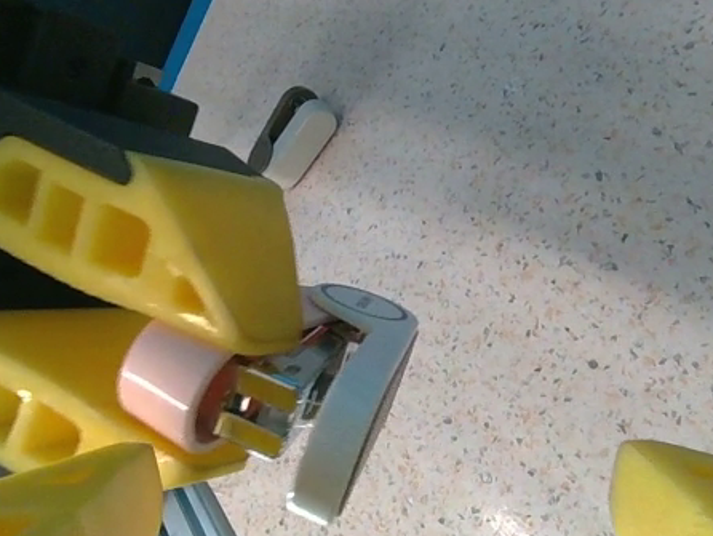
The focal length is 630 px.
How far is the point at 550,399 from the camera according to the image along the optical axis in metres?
0.235

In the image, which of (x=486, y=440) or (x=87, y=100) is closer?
(x=87, y=100)

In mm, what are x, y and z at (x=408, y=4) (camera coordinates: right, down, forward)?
(32, -161, 374)

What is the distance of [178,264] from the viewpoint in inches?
4.02

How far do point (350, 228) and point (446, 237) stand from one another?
0.245ft

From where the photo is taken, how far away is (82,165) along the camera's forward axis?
10.5 cm

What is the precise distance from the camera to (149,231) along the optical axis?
108 millimetres

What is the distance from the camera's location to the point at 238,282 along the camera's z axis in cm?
10.5

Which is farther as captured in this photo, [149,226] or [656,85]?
[656,85]

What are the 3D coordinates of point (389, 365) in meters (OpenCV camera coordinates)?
(0.006, 0.018, 0.116)

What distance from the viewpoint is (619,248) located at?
9.04 inches

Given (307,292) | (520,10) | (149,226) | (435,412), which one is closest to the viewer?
(149,226)

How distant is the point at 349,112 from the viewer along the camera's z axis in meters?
0.390

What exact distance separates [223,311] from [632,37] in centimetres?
22.4

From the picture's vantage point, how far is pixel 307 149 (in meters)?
0.394

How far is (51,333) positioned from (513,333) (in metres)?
0.180

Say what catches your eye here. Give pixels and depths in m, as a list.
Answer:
- stapler (342,402): 0.106 m

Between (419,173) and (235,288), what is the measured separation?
23.3 cm
